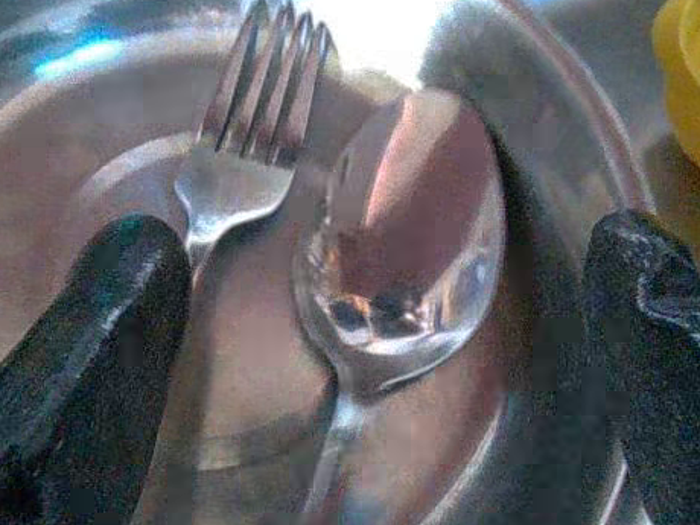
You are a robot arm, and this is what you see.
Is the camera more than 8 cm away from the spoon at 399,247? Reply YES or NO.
YES
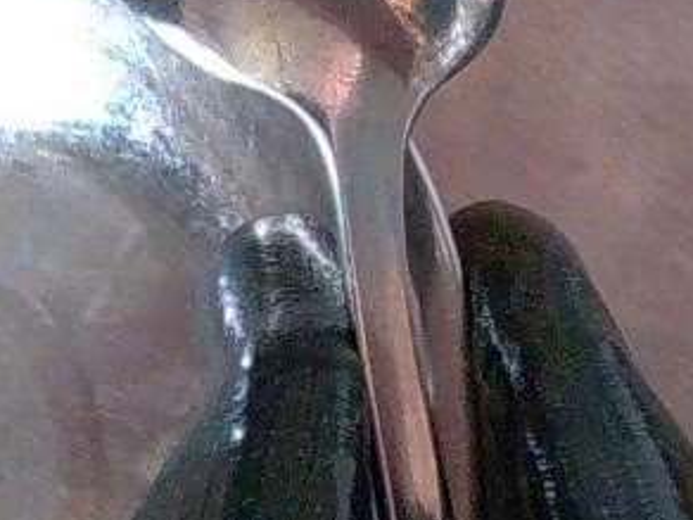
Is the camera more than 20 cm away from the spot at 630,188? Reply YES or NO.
NO
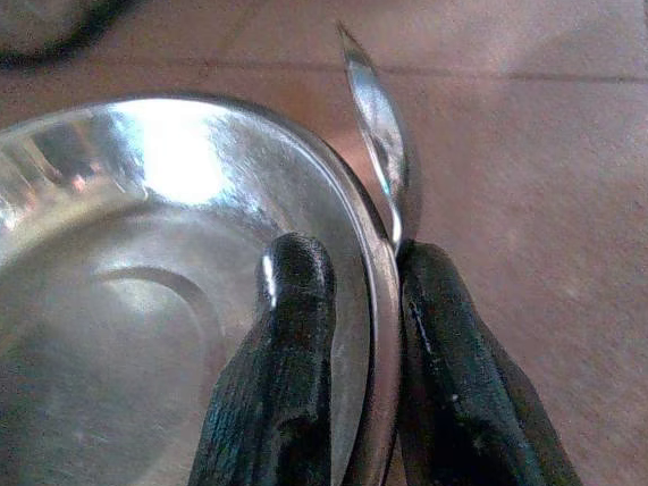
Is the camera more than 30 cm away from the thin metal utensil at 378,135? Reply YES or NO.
NO
